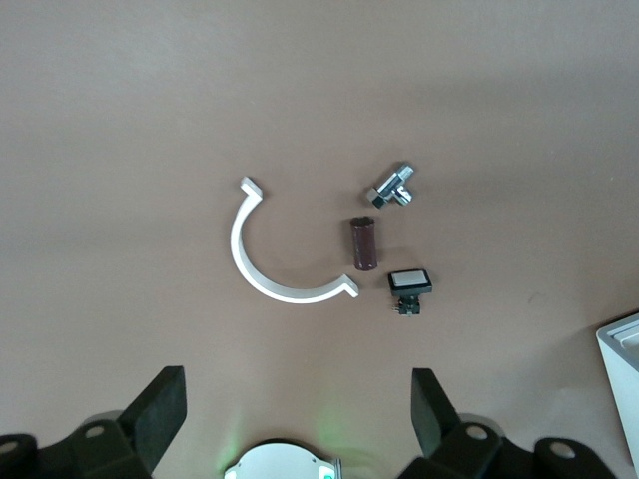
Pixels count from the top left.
**If you removed whichever of the white curved bracket or the silver fitting is further right in the image, which would remain?**
the white curved bracket

**If someone slid the silver fitting farther out on the gripper's same side, would it move right or left as seen by the camera?**
right

